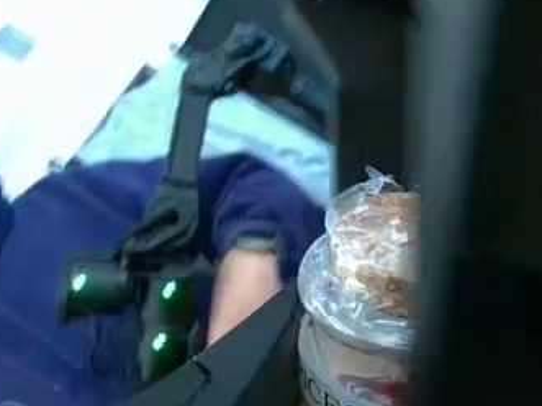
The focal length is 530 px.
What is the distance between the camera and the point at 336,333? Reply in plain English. About 7.8cm.
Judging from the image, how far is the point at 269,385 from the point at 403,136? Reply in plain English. roughly 7.4cm
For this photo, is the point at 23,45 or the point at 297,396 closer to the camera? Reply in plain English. The point at 297,396 is nearer.
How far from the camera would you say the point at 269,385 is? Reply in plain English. Estimated at 7.5cm.
